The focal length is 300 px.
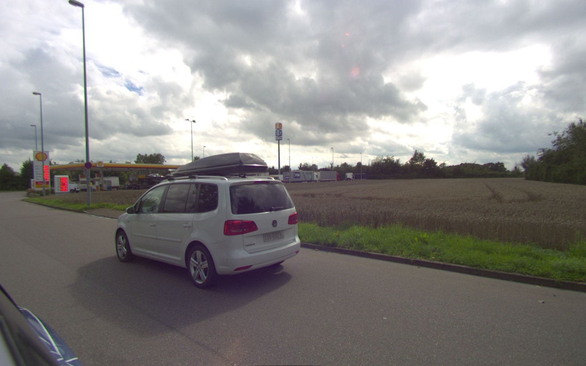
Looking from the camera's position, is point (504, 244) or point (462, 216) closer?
point (504, 244)

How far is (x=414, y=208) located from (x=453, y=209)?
1.13 metres

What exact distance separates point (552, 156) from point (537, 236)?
53.3m

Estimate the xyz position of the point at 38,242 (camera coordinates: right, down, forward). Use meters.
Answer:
(-7.16, 1.67, 8.72)

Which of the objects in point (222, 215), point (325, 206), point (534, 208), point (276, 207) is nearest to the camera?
point (276, 207)

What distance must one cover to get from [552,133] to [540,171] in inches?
351

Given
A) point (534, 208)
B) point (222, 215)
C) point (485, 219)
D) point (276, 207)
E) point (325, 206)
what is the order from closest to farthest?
point (276, 207)
point (222, 215)
point (325, 206)
point (485, 219)
point (534, 208)

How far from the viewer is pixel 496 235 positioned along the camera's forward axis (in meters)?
6.49

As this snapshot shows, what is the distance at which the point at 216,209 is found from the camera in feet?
16.0

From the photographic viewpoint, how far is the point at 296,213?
3.93 m

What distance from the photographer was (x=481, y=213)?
325 inches

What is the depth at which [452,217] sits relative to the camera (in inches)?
288

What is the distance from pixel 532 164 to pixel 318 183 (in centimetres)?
7342

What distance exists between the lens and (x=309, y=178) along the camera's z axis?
4.42 meters

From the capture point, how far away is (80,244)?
831 centimetres

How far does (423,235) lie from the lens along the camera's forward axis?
6.57 m

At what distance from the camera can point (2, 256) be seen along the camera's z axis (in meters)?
6.89

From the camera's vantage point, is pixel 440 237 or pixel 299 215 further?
pixel 440 237

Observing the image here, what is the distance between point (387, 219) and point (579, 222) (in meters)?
3.79

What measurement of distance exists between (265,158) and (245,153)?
0.56m

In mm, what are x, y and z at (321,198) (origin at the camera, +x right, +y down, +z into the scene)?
(495, 242, 4532)

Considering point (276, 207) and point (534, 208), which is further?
point (534, 208)

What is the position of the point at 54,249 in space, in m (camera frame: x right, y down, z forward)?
(-5.95, 1.66, 7.74)
